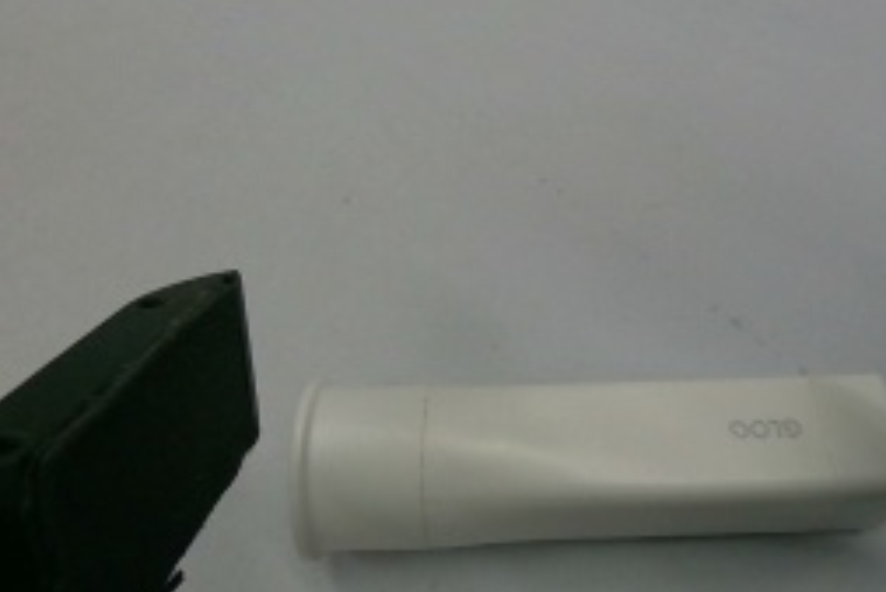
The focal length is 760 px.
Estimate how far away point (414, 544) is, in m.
0.11
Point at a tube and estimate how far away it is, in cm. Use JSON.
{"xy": [597, 460], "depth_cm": 10.8}
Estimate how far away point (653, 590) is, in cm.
11.6
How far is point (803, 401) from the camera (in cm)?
11.2
